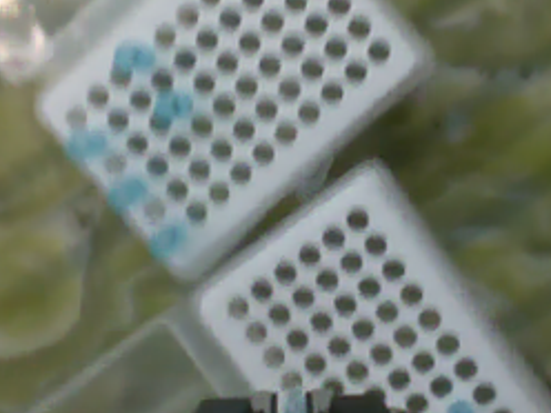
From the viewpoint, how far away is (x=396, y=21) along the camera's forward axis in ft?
1.094

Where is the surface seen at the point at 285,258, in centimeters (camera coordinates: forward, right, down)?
(35.2, 0.4, 1.8)

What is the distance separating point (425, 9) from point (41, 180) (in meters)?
0.170

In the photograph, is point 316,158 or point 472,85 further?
point 472,85

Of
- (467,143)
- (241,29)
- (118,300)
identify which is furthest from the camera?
(118,300)

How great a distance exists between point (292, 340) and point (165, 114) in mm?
91

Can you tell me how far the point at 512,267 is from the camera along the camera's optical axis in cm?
39.7

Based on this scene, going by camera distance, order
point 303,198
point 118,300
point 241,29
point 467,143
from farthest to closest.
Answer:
1. point 118,300
2. point 467,143
3. point 303,198
4. point 241,29

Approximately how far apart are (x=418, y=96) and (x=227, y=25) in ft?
0.299

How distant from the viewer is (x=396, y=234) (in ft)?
1.136

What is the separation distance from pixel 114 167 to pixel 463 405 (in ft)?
0.477

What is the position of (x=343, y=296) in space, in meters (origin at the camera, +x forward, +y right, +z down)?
(0.352, 0.024, 0.031)

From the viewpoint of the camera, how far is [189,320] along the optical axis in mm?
415

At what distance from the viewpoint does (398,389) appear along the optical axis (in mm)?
353

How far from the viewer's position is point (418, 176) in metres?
0.396

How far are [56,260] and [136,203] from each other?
0.084 m

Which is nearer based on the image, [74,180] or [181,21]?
[181,21]

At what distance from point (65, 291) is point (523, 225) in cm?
18.8

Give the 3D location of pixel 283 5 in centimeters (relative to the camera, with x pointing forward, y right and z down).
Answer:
(33.6, 0.3, -6.8)

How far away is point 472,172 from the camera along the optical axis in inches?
15.48

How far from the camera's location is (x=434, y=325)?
0.350 meters

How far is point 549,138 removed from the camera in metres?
0.388

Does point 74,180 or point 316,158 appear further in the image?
point 74,180
